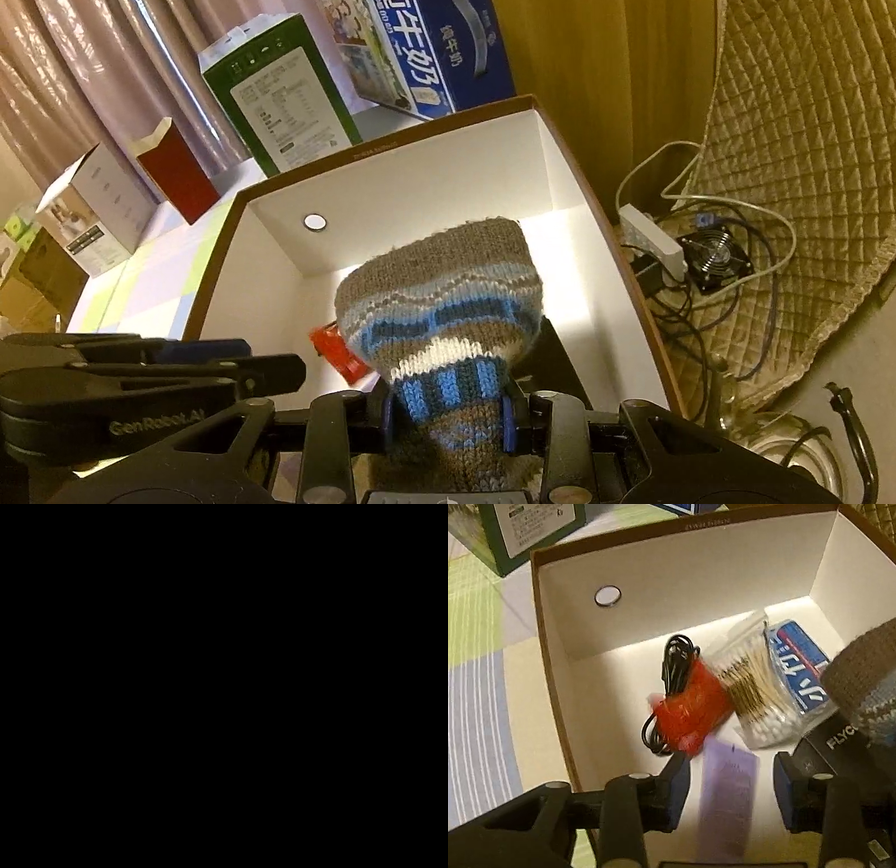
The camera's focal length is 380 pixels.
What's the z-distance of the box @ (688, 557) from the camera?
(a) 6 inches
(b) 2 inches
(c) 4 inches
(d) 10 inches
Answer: (d) 10 inches
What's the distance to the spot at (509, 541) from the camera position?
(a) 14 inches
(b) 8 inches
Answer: (a) 14 inches
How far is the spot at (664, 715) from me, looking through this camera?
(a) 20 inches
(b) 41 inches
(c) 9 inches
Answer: (c) 9 inches
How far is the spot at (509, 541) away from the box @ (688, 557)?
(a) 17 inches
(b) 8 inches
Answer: (b) 8 inches
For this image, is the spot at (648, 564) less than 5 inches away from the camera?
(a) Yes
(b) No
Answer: (b) No
